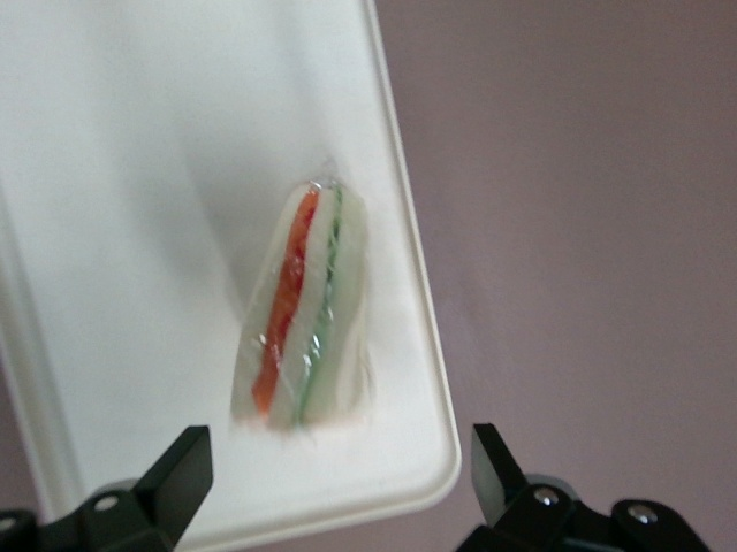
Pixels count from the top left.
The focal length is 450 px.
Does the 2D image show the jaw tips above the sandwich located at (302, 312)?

No.

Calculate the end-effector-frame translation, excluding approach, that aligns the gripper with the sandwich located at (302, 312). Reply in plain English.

Roughly 2.9 cm left and 2.3 cm up.

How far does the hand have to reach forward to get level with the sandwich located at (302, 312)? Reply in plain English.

Still 8.6 cm.

